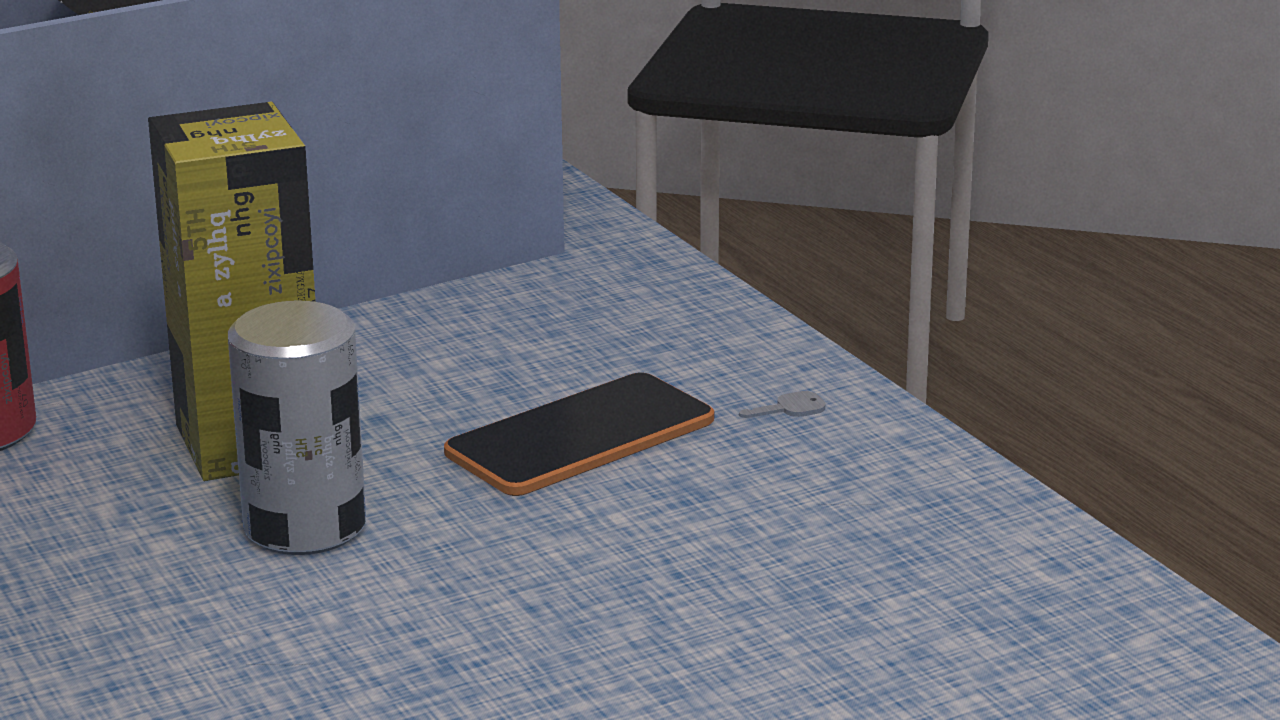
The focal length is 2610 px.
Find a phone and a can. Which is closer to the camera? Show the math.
Phone: at (577, 433), depth ~ 149.7 cm
Can: at (297, 426), depth ~ 135.2 cm
Comparison: 135.2 < 149.7
Answer: can
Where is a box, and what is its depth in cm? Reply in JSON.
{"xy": [225, 252], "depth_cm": 141.2}
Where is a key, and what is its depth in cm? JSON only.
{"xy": [790, 405], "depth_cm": 153.9}
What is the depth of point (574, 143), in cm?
439.9
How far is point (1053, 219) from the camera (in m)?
4.238
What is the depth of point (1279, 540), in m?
3.311
